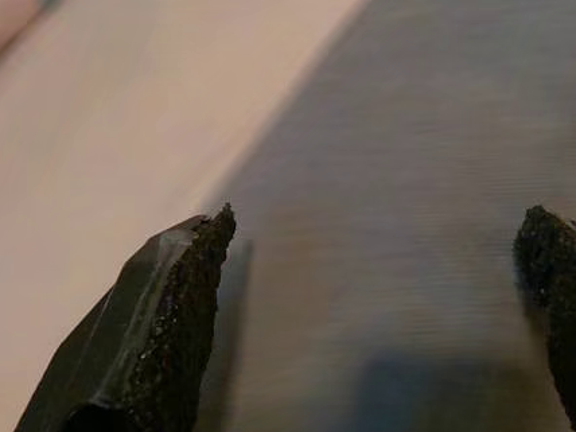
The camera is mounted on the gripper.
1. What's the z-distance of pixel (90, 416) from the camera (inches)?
2.7 inches.
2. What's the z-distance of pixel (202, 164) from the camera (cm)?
45.5 centimeters, roughly.
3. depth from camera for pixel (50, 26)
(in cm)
About 77.2 centimeters from the camera.
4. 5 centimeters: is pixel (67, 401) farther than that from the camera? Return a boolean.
True
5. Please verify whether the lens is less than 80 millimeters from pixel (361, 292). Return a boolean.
False
